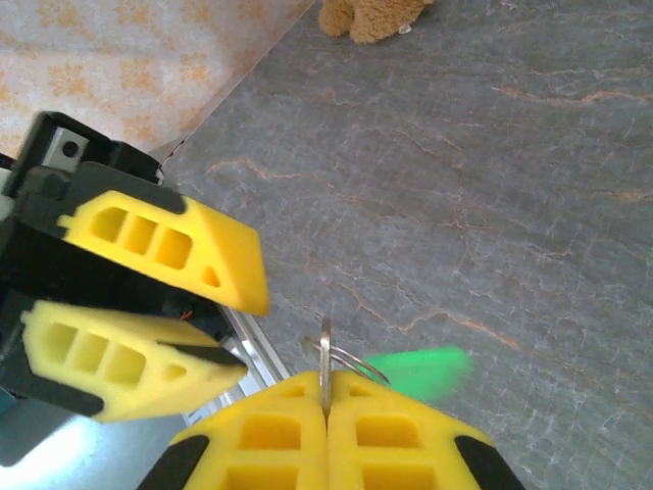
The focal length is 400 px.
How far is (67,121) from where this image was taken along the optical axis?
0.149 m

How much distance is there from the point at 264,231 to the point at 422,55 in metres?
0.306

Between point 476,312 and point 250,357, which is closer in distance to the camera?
point 476,312

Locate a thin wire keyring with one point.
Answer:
(360, 361)

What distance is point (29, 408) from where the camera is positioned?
0.613 metres

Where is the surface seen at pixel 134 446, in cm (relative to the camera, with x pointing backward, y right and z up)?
(-50.2, -25.0, -26.0)

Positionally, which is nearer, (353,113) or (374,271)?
(374,271)

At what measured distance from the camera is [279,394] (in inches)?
3.11

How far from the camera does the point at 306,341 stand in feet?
1.436

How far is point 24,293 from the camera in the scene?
12.9cm

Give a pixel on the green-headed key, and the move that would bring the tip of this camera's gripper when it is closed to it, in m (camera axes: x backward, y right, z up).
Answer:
(420,373), offset (-0.288, 0.086, -0.091)

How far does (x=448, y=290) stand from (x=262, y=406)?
13.72 inches

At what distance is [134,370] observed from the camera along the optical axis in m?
0.116

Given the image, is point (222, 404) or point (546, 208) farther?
point (222, 404)

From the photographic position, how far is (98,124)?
0.647 m

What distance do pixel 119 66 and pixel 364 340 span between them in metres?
0.555

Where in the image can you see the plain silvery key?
(327,352)

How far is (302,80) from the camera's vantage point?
59.5 cm

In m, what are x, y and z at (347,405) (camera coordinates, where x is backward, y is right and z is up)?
(-0.074, 0.003, -0.031)

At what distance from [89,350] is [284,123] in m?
0.507
